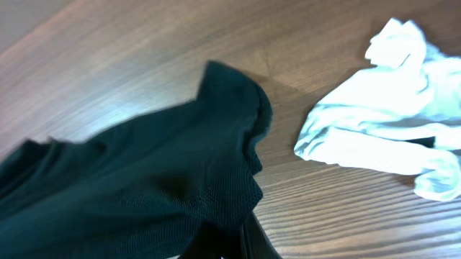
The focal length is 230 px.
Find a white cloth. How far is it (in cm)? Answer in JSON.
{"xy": [394, 104], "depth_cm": 32.5}
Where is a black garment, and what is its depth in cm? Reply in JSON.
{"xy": [140, 173], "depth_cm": 38.5}
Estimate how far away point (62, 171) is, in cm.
45.6
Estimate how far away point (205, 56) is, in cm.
41.9
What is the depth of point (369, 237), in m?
0.342
